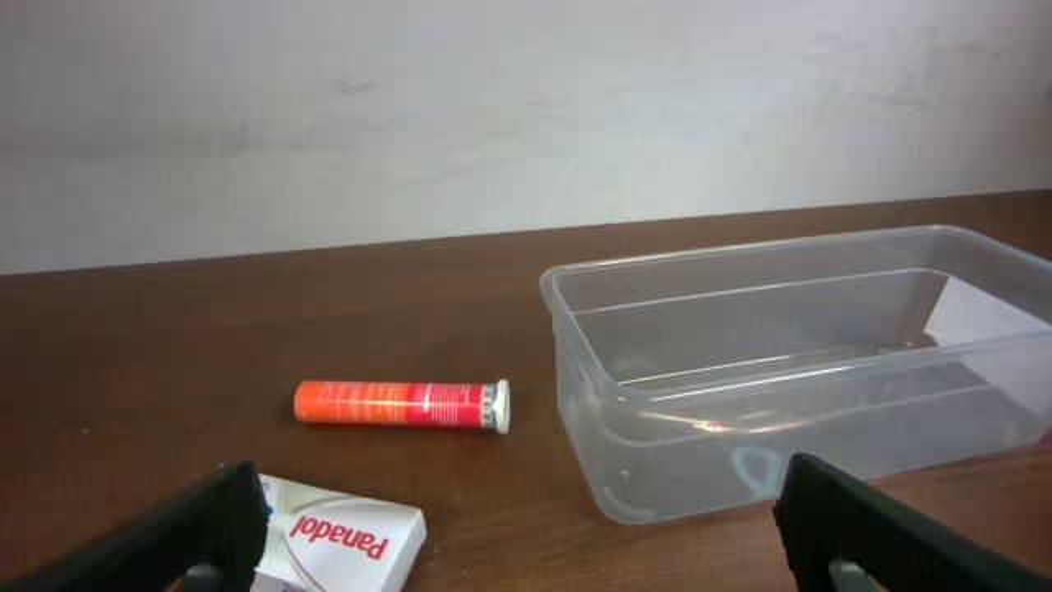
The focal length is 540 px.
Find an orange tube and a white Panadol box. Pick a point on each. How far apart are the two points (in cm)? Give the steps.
Orange tube: pixel (403, 403), depth: about 34.2 cm
White Panadol box: pixel (337, 535), depth: about 25.1 cm
Gap in the image plane: about 4.6 cm
Depth gap = 34.2 - 25.1 = 9.1 cm
Straight-line distance = sqrt(gap in the image plane^2 + depth gap^2) = sqrt(4.6^2 + 9.1^2) = 10.2 cm
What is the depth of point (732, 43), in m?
0.598
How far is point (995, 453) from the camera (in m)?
0.336
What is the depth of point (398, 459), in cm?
33.3
